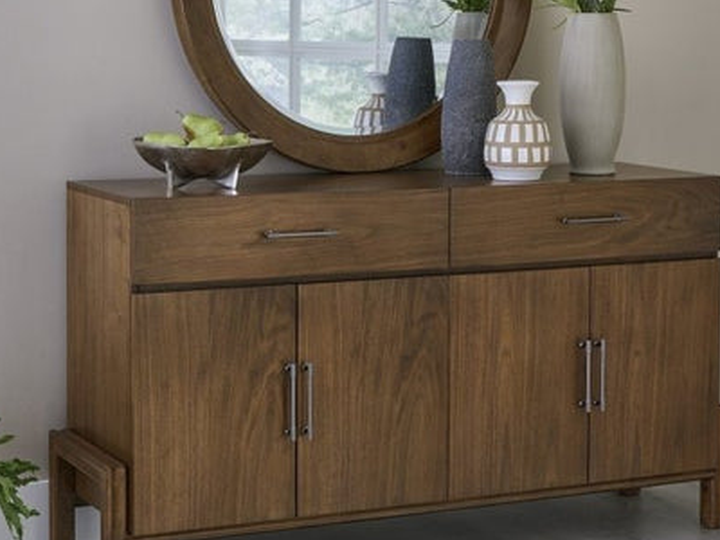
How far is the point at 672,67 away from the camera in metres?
4.57

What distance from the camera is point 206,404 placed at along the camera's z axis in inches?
141

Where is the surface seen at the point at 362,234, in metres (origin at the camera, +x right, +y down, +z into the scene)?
(0.01, -0.07, 3.68)

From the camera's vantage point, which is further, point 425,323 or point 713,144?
point 713,144

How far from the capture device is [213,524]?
3624mm

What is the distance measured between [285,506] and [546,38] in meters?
1.45

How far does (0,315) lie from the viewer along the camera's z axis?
12.7 ft

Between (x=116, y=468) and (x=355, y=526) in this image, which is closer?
(x=116, y=468)

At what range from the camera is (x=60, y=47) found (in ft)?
12.6

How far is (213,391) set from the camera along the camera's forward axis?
11.8 ft

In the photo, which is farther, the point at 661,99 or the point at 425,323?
the point at 661,99

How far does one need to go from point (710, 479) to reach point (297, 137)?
1262 mm

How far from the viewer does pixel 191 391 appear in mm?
3570

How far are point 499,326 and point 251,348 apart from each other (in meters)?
0.58

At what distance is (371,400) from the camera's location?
147 inches

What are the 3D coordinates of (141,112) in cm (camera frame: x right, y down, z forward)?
(-50, -36, 395)

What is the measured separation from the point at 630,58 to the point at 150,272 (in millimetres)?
1608

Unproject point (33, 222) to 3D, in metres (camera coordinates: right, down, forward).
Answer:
(-0.72, -0.11, 3.87)

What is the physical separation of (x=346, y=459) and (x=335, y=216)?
517 millimetres

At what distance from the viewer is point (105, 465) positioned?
355 cm

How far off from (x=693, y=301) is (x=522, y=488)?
60 centimetres
